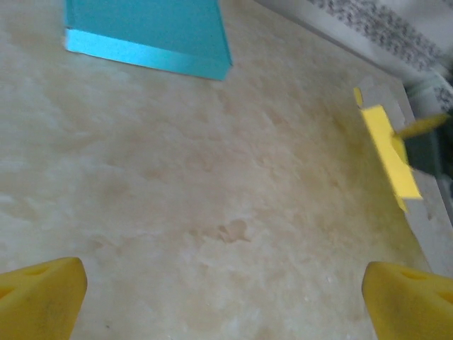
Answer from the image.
Seen from the wrist camera, the teal box located at (173, 35) is offset from the fingertips by 6.1 centimetres to the left.
In the gripper's forward direction, the gap from the tips to the teal box located at (173, 35) measures 30.5 centimetres.
